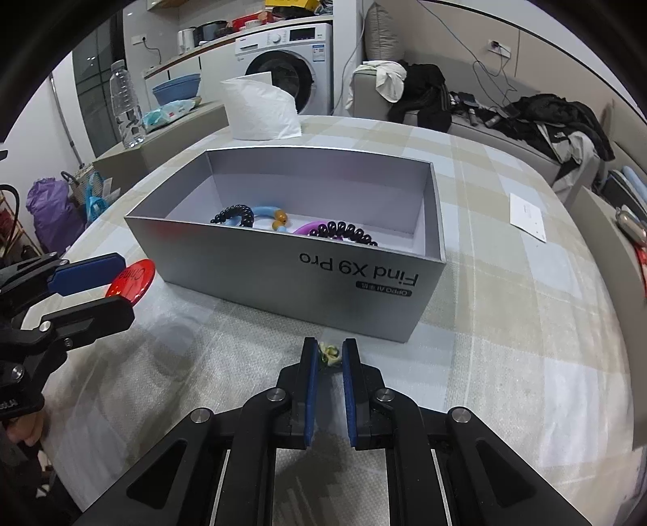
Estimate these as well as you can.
camera range to the grey box at (283, 267):
107 mm.
camera range to the surface at (280, 293):
123 mm.
camera range to the checked tabletop at (505, 364):
119 mm.
front-most of the surface at (333, 159), the small pale flower-shaped trinket at (328, 353):
The small pale flower-shaped trinket at (328, 353).
the surface at (276, 242) depth:
96 mm.
